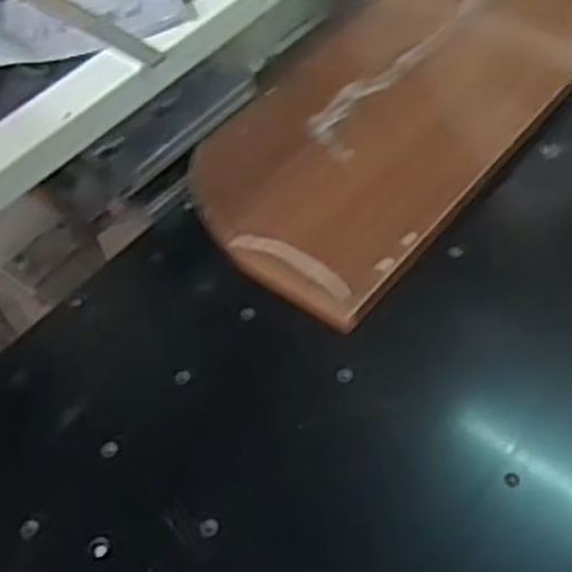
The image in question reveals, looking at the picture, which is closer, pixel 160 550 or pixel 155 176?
pixel 160 550

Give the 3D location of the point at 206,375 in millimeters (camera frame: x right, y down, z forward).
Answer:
(-57, 66, 656)

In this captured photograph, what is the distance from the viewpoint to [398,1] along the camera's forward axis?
91.3 centimetres

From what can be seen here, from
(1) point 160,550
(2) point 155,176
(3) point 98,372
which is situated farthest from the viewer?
(2) point 155,176

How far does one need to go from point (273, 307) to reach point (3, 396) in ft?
0.68

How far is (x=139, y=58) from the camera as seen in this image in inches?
26.68

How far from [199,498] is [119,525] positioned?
54 mm

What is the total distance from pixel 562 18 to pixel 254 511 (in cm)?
60.6

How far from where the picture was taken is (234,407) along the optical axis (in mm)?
636

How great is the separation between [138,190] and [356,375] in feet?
0.88

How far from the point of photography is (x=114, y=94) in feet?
2.19

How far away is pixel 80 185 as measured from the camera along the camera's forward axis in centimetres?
86.3

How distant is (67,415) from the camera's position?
660 millimetres

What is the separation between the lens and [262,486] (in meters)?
0.60

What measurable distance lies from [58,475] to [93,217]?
32.3 cm

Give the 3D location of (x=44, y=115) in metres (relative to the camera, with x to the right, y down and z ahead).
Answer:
(-0.170, -0.122, 0.654)

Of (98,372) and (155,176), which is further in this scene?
(155,176)

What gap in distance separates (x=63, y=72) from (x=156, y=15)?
0.293 feet

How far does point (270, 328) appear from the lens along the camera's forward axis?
67.1 cm

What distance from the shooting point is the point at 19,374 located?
0.69 metres

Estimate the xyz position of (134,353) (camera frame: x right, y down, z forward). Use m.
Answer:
(-0.111, 0.050, 0.679)

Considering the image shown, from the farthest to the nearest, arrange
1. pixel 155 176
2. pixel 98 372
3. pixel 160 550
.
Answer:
1. pixel 155 176
2. pixel 98 372
3. pixel 160 550
